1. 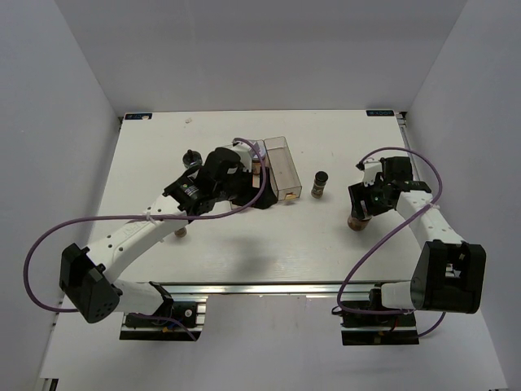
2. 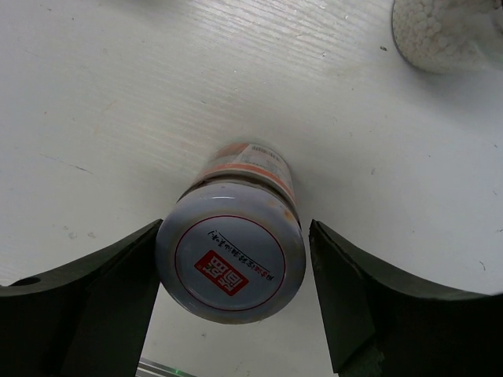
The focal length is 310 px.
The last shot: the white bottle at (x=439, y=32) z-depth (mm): 139
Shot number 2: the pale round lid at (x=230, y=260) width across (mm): 59
